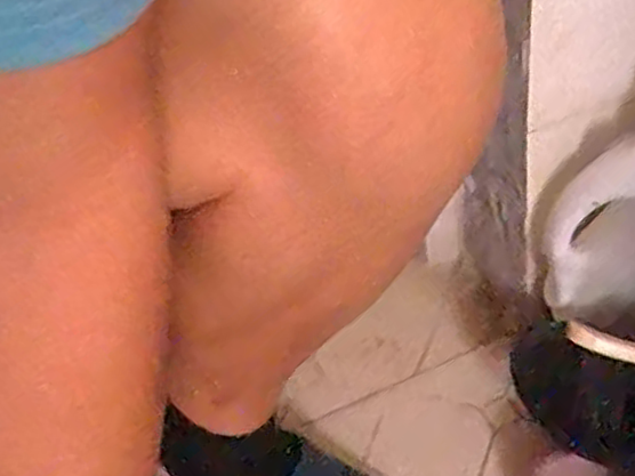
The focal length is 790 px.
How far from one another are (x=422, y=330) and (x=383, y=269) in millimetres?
342

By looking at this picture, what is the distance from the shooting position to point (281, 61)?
0.29 metres

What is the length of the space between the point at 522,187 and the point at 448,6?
360mm

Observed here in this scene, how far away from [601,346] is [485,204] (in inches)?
10.51

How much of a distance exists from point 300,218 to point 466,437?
15.65 inches

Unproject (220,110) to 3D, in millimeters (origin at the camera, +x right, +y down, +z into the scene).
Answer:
(-35, -48, 309)

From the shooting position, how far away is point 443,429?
0.68 m

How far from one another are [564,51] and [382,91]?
1.051 feet

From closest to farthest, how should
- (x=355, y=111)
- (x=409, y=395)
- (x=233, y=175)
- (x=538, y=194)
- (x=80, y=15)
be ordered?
(x=80, y=15), (x=355, y=111), (x=233, y=175), (x=538, y=194), (x=409, y=395)

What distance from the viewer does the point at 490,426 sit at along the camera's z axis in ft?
2.15

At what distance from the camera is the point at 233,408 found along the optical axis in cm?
52.1

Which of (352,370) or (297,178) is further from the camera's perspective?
(352,370)

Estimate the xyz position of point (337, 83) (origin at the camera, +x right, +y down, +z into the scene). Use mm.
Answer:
(8, -55, 289)

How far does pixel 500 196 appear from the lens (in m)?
0.67

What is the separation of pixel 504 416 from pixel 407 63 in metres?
0.44

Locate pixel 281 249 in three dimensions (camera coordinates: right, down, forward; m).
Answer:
(-0.015, 0.005, 0.352)

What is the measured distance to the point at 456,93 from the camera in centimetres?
29.7

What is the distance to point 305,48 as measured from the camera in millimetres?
285

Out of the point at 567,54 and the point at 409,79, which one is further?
the point at 567,54

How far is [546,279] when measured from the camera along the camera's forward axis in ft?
2.10

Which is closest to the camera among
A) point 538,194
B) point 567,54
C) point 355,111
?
point 355,111

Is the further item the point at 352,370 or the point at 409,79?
the point at 352,370

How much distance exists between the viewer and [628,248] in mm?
587
